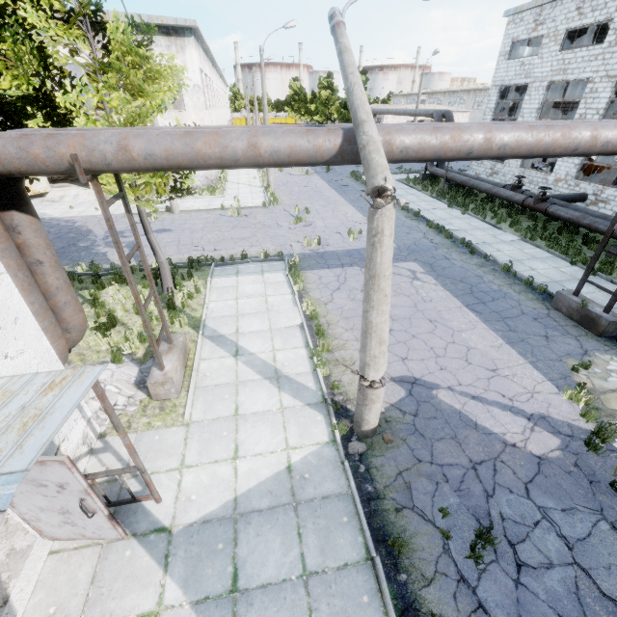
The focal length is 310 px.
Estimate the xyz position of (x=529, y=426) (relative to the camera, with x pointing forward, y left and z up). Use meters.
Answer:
(6.53, -4.68, -2.50)

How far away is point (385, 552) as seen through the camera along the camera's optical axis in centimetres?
470

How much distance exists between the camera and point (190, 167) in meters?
4.86

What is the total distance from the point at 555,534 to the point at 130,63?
1307 centimetres

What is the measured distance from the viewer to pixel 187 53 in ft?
66.8

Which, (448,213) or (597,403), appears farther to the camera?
(448,213)

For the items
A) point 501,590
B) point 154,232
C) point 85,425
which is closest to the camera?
point 501,590

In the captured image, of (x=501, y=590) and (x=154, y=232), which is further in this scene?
(x=154, y=232)

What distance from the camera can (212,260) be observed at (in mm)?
13289

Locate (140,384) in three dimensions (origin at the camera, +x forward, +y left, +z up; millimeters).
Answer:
(7559, 4122, -1854)

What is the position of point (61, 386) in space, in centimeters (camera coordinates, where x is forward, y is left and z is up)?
(349, 279, -88)

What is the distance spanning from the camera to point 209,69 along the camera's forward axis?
99.8 feet

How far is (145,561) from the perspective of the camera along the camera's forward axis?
4.62 meters

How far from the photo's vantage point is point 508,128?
17.9ft

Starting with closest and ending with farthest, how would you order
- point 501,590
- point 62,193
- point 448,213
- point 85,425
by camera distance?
point 501,590, point 85,425, point 448,213, point 62,193

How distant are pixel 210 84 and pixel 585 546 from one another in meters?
40.4

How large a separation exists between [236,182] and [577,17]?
24.6 meters

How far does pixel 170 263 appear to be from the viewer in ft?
42.6

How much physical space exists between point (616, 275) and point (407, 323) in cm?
966

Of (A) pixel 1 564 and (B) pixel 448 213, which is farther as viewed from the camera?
(B) pixel 448 213

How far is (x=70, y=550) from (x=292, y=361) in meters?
5.29

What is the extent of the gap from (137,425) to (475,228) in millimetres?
18000

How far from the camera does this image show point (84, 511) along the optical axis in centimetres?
409
